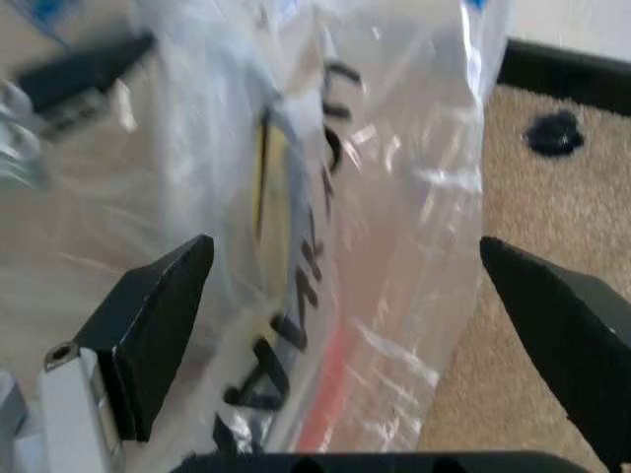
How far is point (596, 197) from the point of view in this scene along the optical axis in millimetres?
340

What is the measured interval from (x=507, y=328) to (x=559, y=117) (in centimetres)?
20.3

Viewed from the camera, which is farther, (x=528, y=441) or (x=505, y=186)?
(x=505, y=186)

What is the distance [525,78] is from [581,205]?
5.04 inches

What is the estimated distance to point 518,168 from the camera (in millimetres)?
371

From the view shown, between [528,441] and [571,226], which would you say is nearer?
[528,441]

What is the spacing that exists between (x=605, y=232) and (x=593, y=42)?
147 mm

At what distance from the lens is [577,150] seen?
1.173 ft

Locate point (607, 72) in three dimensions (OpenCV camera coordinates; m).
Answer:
(0.313, -0.131, 0.335)

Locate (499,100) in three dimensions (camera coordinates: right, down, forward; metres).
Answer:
(0.235, -0.130, 0.398)

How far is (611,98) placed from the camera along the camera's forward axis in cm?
34.8

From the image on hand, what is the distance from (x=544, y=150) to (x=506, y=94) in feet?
0.234

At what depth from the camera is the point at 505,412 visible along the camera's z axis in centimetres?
29.7

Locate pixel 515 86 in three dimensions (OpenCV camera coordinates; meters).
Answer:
(0.252, -0.141, 0.393)

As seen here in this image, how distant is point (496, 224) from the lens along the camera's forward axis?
0.361 metres

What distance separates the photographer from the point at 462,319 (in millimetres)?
329

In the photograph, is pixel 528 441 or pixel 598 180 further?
pixel 598 180

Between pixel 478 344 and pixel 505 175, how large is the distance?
0.156 m

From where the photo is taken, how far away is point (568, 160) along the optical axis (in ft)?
1.175

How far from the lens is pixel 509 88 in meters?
0.398

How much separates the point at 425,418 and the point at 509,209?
7.90 inches
